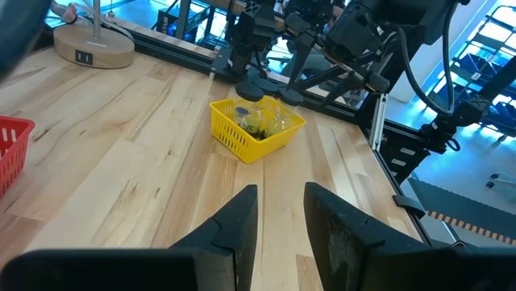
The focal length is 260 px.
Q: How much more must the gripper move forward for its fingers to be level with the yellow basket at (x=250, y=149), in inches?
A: I'd say 10.8 in.
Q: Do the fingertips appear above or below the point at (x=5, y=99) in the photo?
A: In the photo, the fingertips are below the point at (x=5, y=99).
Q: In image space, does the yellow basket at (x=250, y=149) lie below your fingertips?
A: No.
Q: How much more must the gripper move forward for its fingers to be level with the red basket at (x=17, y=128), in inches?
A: I'd say 6.2 in.
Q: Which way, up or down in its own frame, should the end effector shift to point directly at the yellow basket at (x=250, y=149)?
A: The gripper should go down.
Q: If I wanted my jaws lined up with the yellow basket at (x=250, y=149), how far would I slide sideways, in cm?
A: Close to 2.5 cm to the left.
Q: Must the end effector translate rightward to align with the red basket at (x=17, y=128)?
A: no
